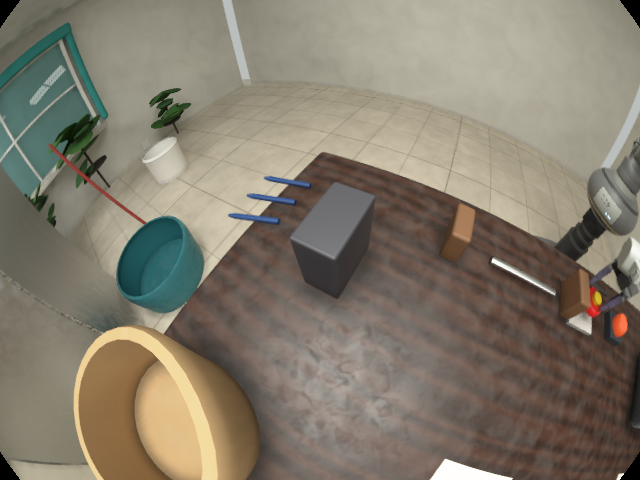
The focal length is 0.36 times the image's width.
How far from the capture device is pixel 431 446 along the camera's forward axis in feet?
0.83

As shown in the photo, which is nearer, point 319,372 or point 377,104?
point 319,372

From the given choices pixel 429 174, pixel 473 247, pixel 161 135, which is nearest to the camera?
pixel 473 247

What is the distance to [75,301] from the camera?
1.955 ft

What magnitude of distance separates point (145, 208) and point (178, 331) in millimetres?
2072

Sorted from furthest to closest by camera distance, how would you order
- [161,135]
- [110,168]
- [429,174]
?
[161,135] > [110,168] > [429,174]

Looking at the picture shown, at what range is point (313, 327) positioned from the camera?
0.41m

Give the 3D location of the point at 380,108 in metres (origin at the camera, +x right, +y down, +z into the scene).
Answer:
(0.742, -1.612, 2.456)

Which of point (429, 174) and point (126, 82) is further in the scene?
point (126, 82)

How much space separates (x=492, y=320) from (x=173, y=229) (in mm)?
1816

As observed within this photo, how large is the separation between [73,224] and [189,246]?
2791 mm

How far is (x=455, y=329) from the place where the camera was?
1.229ft

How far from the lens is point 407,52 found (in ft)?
6.79

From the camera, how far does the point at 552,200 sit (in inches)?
56.82

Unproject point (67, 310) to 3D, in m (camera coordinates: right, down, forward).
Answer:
(-1.013, 0.283, 0.492)

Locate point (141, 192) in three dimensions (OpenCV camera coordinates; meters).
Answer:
(-1.994, -0.531, 2.012)

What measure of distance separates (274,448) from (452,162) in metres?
2.24

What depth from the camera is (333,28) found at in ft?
7.30

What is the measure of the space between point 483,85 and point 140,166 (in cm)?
453.2

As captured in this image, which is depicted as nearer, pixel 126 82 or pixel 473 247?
pixel 473 247

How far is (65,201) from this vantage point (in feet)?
5.58

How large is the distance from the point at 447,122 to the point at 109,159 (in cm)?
447.4

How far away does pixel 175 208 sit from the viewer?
1.76m
